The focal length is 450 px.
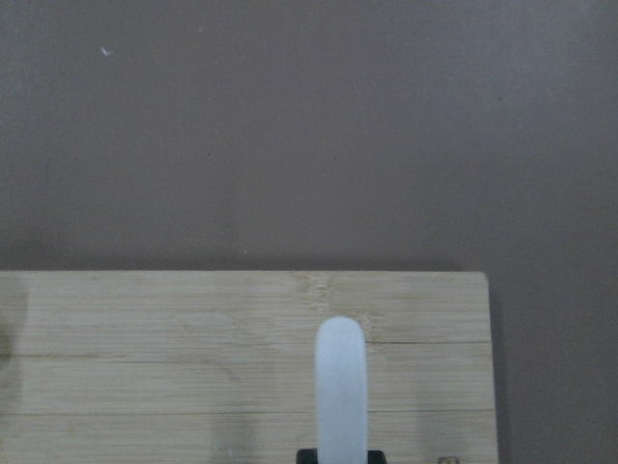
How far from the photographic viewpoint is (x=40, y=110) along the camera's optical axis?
23.9cm

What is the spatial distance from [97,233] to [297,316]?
11.2 cm

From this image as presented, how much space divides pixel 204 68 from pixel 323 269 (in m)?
0.129

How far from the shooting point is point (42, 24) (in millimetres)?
248

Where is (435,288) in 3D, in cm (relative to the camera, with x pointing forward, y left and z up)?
(21.9, -6.1, -2.6)

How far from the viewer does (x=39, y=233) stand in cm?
22.8

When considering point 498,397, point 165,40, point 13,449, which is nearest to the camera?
point 13,449

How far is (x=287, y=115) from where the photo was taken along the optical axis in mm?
247

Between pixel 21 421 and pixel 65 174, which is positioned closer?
pixel 21 421

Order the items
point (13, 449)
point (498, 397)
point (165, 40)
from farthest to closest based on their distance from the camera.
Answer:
1. point (165, 40)
2. point (498, 397)
3. point (13, 449)

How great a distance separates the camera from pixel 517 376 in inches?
9.01

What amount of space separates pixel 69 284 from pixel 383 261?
0.504 feet

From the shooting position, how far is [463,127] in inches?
9.89

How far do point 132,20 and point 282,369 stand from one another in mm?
206

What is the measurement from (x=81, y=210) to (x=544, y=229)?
0.805 feet

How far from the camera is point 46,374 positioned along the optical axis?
0.201 meters

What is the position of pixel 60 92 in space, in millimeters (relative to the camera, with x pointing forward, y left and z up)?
(242, 134, 77)

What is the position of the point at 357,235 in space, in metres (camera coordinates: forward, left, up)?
(0.237, -0.025, 0.000)

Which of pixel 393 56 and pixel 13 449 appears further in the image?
pixel 393 56

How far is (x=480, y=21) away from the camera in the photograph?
0.263 m

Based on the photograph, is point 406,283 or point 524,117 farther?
point 524,117

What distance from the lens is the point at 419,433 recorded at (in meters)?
0.207

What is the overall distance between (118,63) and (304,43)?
4.07 inches
